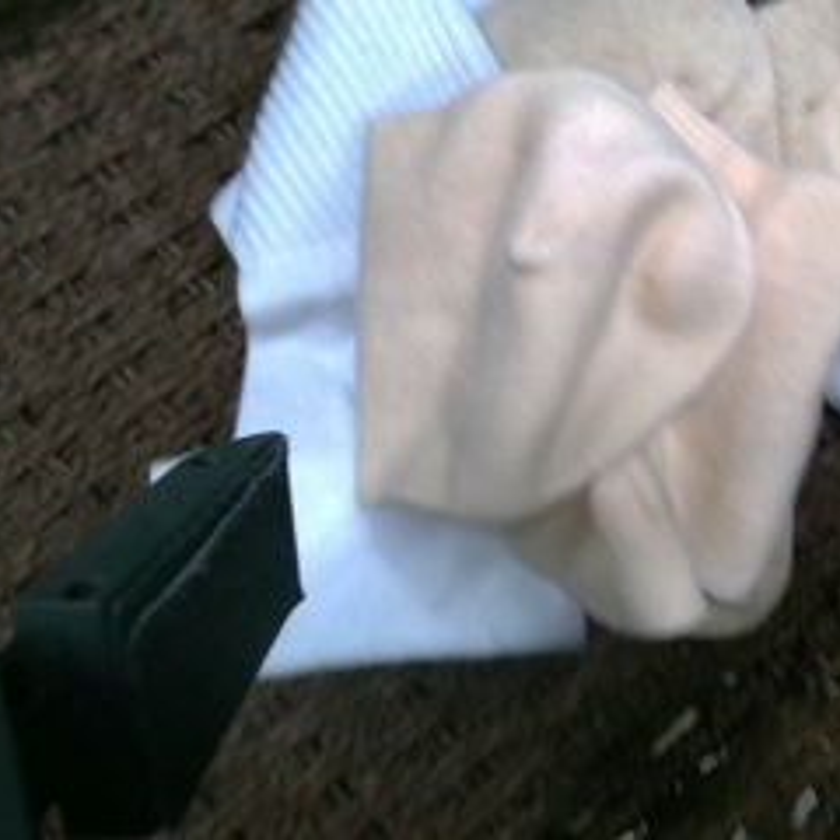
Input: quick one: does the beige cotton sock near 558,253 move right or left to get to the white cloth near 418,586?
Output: Left.
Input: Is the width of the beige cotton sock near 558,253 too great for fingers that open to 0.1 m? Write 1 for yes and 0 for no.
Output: 0
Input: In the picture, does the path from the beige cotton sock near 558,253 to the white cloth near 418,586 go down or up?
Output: Down.
